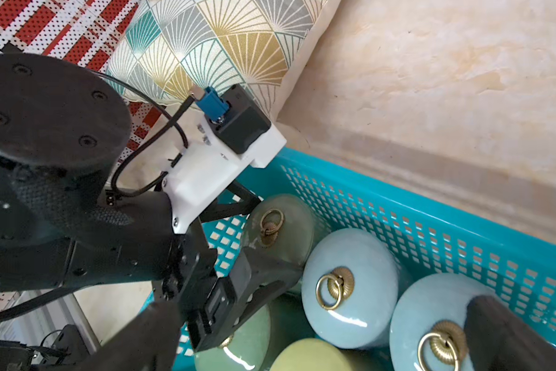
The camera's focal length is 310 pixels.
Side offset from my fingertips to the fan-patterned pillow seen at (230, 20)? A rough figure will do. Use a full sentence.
In the left-right direction, the fan-patterned pillow is displaced from the claw by 120 mm to the left.
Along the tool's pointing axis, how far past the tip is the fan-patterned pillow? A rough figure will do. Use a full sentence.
The approach depth from the fingertips to the fan-patterned pillow is about 377 mm.
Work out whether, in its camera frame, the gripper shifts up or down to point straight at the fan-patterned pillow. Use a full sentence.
To point straight at the fan-patterned pillow, the robot's hand shifts in its camera picture up.
